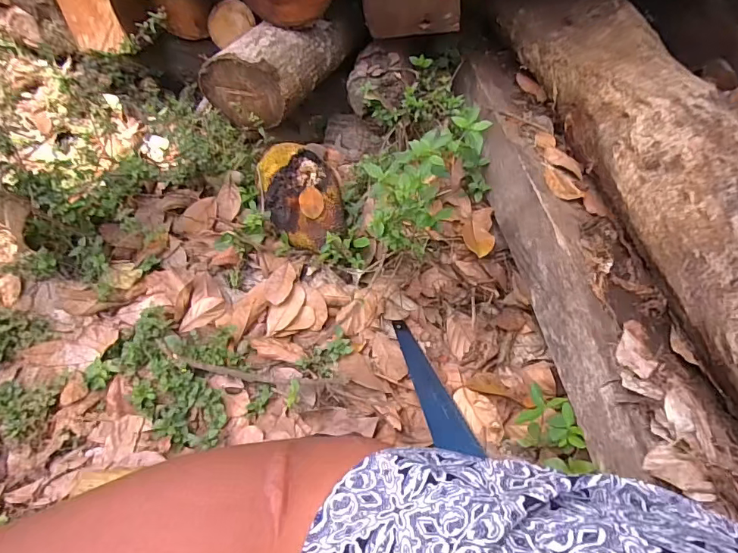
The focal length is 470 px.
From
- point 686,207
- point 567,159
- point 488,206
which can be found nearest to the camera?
point 686,207

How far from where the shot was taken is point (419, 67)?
45.48 inches

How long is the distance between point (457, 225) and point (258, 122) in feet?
1.73

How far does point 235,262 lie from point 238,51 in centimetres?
48.2

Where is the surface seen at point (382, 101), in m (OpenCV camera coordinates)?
(0.029, -0.388, 1.042)

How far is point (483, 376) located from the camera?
33.54 inches

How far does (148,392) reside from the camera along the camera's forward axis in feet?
2.56

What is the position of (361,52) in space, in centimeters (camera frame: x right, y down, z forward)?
(-2.1, -60.1, 125.8)

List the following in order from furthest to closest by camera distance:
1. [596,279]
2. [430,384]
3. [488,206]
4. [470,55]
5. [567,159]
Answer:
[470,55], [488,206], [567,159], [430,384], [596,279]

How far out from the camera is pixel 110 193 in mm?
1020

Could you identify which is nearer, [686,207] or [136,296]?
[686,207]

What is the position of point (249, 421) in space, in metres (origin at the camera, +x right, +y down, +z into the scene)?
(-0.200, 0.243, 0.785)

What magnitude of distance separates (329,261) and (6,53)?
1.51m

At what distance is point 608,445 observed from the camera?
0.64 m

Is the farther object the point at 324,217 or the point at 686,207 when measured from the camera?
the point at 324,217

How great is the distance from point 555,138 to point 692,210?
42.1 cm

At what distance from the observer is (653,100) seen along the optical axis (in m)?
0.76

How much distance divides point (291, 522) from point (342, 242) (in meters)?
0.80

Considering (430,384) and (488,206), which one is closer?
(430,384)

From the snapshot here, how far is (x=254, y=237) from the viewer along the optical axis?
1038 mm

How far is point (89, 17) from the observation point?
3.990 ft

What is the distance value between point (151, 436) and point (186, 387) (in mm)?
91

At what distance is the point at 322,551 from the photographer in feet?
0.52
